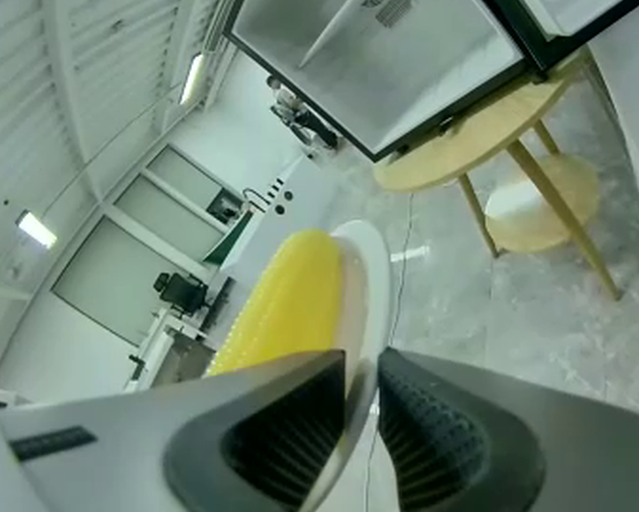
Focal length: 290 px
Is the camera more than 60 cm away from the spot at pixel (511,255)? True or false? True.
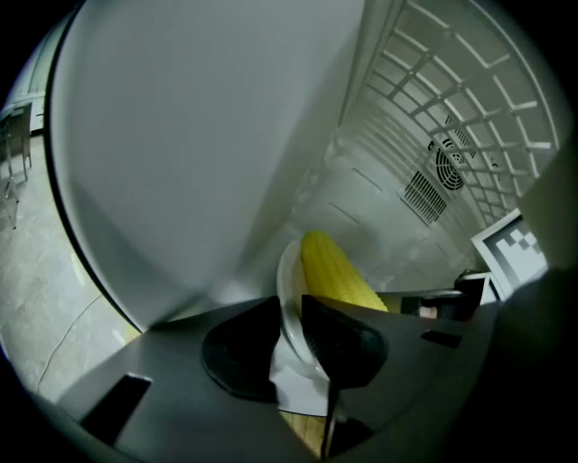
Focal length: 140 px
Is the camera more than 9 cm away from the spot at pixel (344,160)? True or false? True.
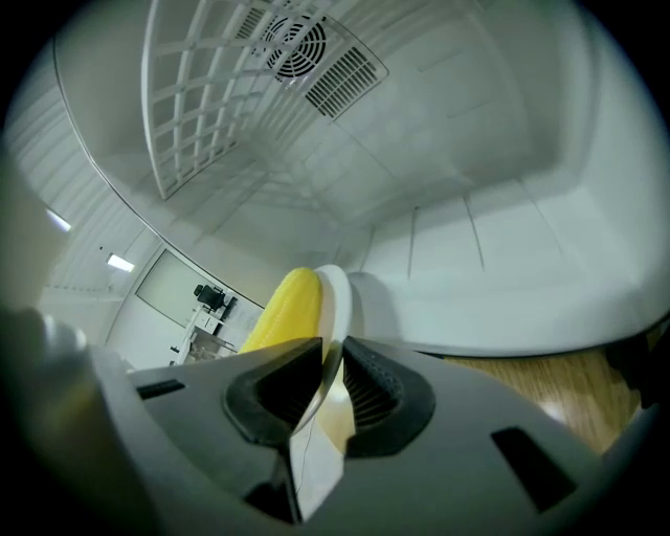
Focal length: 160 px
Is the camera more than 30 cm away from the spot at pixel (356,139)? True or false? False.
